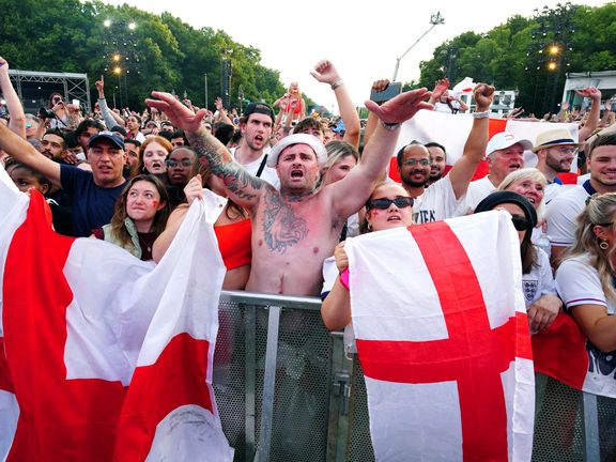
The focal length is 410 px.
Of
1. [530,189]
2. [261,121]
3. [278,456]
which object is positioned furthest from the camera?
[261,121]

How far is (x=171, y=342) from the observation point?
216 cm

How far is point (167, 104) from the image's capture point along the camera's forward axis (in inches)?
103

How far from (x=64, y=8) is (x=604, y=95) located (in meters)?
59.9

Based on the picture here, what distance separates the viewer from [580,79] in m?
47.9

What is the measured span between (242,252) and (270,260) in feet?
0.91

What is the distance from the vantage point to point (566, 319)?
2.21m

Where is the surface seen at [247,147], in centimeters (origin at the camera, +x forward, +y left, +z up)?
(458, 68, 94)

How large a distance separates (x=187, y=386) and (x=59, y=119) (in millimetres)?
10175

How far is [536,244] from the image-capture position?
293 cm

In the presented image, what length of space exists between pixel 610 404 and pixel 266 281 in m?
1.89

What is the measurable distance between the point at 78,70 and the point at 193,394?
51913 mm

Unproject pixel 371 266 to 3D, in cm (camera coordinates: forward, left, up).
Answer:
(188, -28, -16)

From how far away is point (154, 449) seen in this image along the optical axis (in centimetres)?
212

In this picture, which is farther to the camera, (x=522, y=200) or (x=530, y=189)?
(x=530, y=189)

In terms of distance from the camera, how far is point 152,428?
6.90ft

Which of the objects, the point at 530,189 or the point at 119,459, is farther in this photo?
the point at 530,189

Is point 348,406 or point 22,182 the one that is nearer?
point 348,406

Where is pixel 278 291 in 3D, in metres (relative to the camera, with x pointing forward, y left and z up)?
(2.62, 0.19, -0.38)

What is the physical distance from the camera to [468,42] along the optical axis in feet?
239

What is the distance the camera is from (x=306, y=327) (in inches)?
88.9

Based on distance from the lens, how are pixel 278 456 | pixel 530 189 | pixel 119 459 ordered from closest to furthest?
pixel 119 459 < pixel 278 456 < pixel 530 189

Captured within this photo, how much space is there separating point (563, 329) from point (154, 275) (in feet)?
7.02
